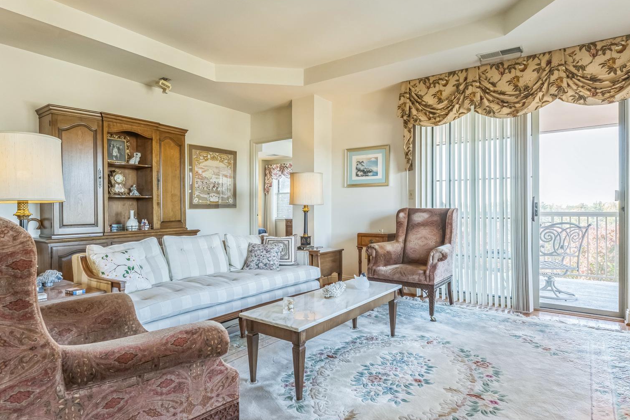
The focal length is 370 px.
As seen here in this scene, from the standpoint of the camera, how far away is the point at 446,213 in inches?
162

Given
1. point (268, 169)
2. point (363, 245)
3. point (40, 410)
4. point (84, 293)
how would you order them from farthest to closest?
point (268, 169)
point (363, 245)
point (84, 293)
point (40, 410)

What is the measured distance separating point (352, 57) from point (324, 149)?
4.38ft

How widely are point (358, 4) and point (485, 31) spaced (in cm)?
120

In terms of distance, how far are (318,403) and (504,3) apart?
336 centimetres

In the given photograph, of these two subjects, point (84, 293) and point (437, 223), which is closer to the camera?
point (84, 293)

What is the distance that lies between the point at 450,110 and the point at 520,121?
0.70 m

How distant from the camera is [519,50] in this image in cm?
354

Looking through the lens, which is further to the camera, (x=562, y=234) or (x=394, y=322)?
(x=562, y=234)

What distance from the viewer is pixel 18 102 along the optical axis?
3.41 metres

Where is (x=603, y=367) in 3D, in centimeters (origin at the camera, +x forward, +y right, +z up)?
(252, 189, -103)

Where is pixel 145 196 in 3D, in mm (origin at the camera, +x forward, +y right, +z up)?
(4246, -1945, 161)

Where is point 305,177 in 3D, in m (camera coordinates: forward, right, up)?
(4.60, -0.12, 0.40)

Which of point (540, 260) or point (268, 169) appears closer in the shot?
point (540, 260)

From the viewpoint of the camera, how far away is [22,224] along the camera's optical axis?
7.44 ft

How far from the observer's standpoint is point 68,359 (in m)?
1.07

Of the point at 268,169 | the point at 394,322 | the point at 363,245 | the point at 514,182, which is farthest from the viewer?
the point at 268,169

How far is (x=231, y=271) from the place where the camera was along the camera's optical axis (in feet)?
11.9

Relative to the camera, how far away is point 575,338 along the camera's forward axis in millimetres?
3067

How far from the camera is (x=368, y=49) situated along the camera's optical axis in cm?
402

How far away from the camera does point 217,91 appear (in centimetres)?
472

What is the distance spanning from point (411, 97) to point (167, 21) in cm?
274

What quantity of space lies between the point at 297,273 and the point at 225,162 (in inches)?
100
